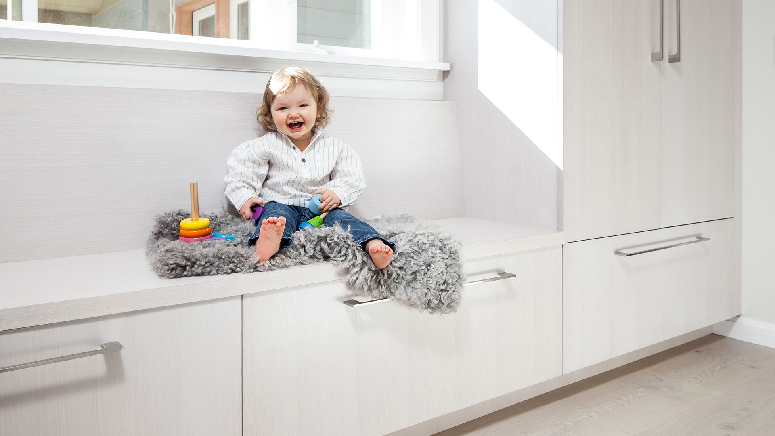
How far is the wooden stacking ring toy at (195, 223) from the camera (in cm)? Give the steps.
Edge pixels: (191, 182), (196, 241)
Real span: about 13.1 cm
Apparent span = sqrt((196 - 191)^2 + (241 - 182)^2) = 59 px
Focal length: about 540 px
Distance from the camera = focal length * real span / apparent span = 540 * 13.1 / 59 = 119.9 cm
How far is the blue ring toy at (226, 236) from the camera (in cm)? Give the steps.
Edge pixels: (212, 234), (235, 238)
Real span: about 5.1 cm
Apparent span = sqrt((235 - 212)^2 + (238 - 234)^2) = 23 px
Distance from the camera = focal length * real span / apparent span = 540 * 5.1 / 23 = 119.7 cm
